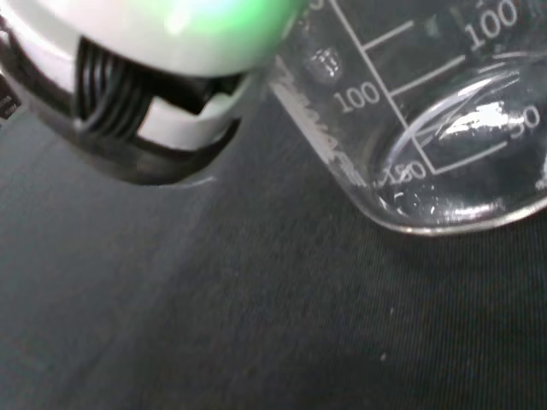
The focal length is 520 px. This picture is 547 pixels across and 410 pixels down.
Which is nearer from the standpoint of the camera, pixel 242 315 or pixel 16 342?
pixel 242 315

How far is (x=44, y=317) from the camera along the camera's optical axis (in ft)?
0.671

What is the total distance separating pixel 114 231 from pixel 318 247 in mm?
117

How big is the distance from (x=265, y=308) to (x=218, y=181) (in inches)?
3.02

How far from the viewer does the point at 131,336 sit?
0.159 meters

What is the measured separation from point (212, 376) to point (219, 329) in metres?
0.014

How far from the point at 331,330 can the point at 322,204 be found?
0.142 feet

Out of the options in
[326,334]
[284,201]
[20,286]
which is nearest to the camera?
[326,334]

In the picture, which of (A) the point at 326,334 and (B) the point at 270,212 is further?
(B) the point at 270,212

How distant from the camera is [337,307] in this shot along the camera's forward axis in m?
0.118

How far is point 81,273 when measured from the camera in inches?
8.33

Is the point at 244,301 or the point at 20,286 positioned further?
the point at 20,286

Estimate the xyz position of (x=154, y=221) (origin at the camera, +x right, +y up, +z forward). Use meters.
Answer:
(-0.048, -0.006, 0.205)

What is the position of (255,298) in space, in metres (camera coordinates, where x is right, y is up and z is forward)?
(-0.005, -0.024, 0.137)

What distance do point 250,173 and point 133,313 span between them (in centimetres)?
6.1

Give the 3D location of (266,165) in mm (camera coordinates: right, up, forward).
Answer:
(-3, 14, 183)

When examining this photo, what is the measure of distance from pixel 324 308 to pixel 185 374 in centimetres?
4.1

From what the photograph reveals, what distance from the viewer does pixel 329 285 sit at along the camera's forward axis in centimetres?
12.4

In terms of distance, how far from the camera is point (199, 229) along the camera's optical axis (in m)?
0.179

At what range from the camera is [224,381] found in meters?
0.124

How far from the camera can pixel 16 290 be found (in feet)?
0.793

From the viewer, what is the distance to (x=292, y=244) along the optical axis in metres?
0.143

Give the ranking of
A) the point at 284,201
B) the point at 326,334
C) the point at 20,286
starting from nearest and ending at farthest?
the point at 326,334 < the point at 284,201 < the point at 20,286
